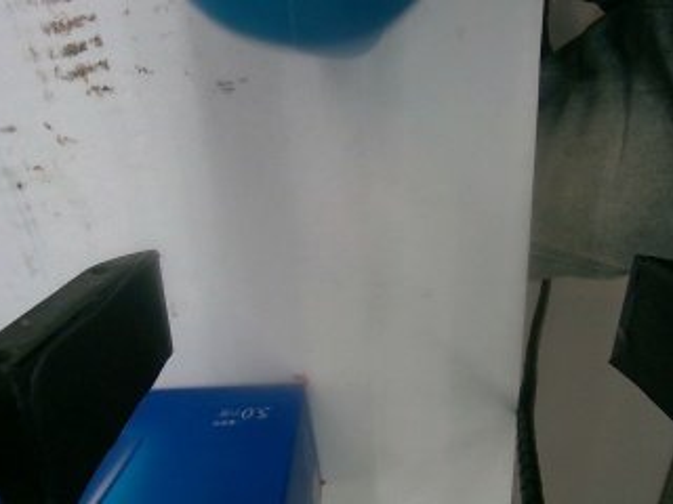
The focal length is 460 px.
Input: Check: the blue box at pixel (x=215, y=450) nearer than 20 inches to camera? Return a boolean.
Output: true
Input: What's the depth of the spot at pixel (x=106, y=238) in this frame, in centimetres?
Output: 27.7 centimetres
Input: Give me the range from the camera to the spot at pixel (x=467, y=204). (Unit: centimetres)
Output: 25.8 centimetres
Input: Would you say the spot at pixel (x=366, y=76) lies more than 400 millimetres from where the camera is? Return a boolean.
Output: false
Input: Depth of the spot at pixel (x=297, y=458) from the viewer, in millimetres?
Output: 259 millimetres
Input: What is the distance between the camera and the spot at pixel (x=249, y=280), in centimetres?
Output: 28.2 centimetres
